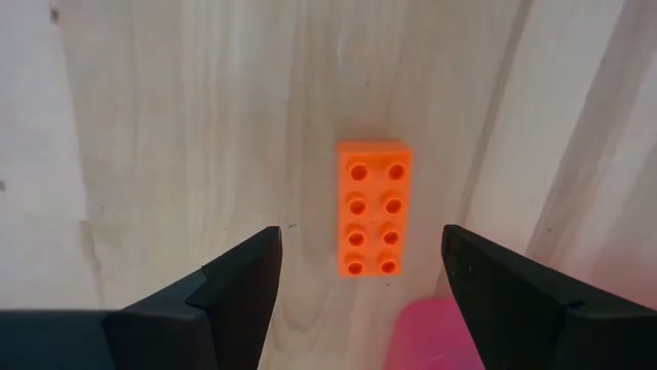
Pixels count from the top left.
- the orange brick seen at <374, 209> / the spot at pixel <592, 259> distance: 14 cm.
- real distance the spot at pixel <387, 198> to the spot at pixel <129, 275>: 14 cm.
- straight-line distance the spot at pixel <591, 72> to the spot at pixel <342, 299>: 17 cm.
